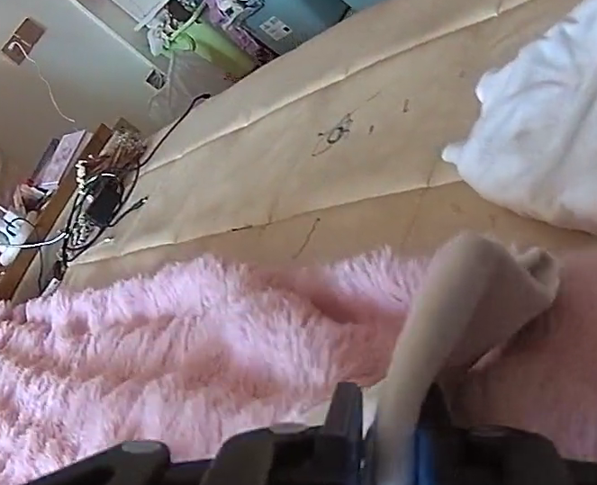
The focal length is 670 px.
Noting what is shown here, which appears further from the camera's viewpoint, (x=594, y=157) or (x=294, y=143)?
(x=294, y=143)

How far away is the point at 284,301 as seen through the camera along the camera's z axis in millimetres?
358

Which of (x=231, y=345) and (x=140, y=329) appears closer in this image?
(x=231, y=345)

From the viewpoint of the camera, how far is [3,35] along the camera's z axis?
2.145m

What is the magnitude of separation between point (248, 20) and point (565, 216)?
186.7 cm

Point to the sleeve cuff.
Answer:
(465, 305)

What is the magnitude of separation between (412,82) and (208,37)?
1.802 metres

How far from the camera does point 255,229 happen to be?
0.566 meters

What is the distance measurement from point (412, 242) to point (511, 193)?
0.081 metres

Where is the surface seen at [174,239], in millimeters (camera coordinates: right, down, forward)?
(-136, -3, 724)

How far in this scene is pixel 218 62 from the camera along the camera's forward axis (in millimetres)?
2244

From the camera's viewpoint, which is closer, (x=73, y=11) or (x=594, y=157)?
(x=594, y=157)

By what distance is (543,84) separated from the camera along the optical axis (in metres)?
0.325

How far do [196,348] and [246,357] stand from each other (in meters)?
0.072

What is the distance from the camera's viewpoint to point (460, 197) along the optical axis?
0.365 meters

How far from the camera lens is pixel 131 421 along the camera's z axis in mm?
394

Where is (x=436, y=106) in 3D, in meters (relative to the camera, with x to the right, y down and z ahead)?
(0.094, -0.095, 0.454)

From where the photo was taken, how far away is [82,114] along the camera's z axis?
2286mm
